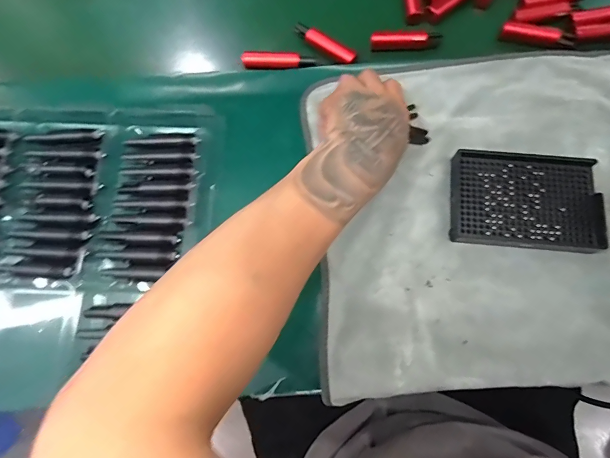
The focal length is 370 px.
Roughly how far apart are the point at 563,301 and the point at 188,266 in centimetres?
33.4

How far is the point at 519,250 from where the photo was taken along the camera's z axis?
0.341 metres

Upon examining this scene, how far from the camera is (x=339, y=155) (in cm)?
25.2

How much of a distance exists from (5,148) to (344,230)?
0.360 meters

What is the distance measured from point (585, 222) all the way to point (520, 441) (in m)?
0.232

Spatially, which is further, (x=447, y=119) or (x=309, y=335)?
(x=447, y=119)

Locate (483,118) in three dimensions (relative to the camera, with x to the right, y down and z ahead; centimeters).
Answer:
(19.4, -12.0, 38.2)

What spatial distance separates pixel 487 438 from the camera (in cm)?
37.0

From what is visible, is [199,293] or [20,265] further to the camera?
[20,265]

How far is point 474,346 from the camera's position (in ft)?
1.070

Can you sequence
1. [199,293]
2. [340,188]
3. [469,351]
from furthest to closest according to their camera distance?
[469,351]
[340,188]
[199,293]

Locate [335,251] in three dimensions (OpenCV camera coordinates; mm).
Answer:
(31, 22, 353)

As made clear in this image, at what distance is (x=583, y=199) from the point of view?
34.1cm

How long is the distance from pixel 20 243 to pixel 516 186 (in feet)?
1.606

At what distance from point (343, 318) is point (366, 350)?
0.035 metres

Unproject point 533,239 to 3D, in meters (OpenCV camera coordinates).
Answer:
(0.219, 0.010, 0.336)

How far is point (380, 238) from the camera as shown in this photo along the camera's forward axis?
0.355m

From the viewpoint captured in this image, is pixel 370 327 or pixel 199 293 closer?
pixel 199 293

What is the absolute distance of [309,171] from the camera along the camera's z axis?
0.241 meters

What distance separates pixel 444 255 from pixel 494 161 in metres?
0.109

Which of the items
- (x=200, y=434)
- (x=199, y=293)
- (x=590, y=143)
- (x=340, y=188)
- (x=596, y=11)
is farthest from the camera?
(x=596, y=11)

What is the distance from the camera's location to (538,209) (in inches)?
13.46

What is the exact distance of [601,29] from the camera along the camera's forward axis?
39.8 centimetres
